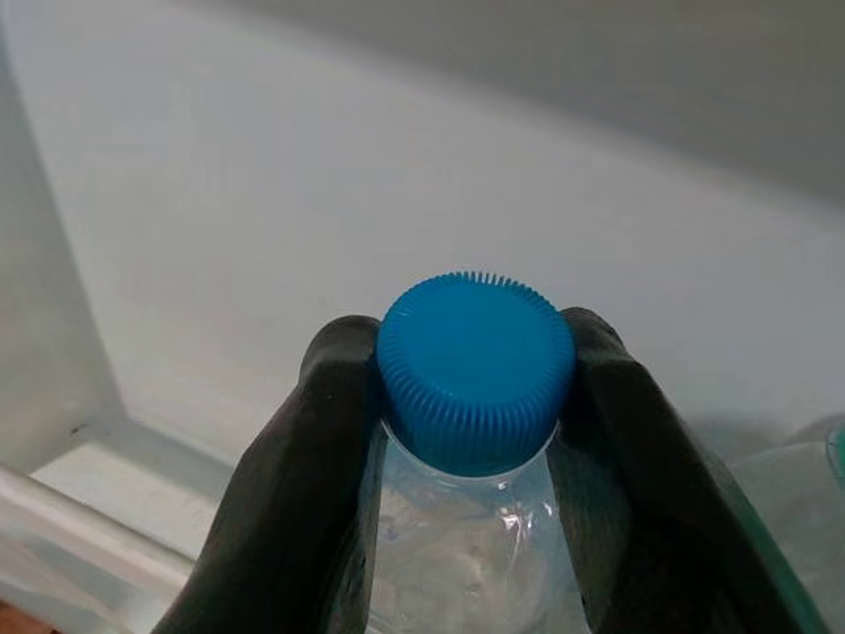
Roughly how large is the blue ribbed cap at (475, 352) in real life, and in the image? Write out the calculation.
Actual size: about 3.2 cm
Edge pixels: (438, 467), (501, 277)
Apparent size = sqrt((501 - 438)^2 + (467 - 277)^2) = 200 px
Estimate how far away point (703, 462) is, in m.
0.063
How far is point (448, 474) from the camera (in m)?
0.078
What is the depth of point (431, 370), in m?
0.074
